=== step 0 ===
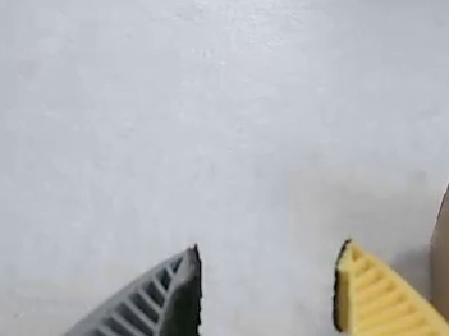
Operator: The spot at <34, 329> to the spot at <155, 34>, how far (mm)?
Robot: Around 219 millimetres.
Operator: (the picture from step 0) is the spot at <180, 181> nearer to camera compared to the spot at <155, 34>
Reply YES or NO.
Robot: YES.
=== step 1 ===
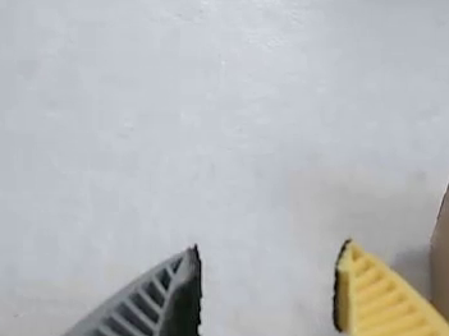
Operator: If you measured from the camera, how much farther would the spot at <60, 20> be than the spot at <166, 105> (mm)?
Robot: Around 65 millimetres.
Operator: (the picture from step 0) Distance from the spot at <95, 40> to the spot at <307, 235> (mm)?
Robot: Around 210 millimetres.
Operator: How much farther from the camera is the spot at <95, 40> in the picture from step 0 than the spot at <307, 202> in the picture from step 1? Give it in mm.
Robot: 103 millimetres.
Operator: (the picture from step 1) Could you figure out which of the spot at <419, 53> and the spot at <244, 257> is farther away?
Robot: The spot at <419, 53>.
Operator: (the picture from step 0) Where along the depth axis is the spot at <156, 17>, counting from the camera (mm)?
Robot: Around 409 millimetres.
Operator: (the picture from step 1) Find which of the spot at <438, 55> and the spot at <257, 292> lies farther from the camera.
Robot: The spot at <438, 55>.
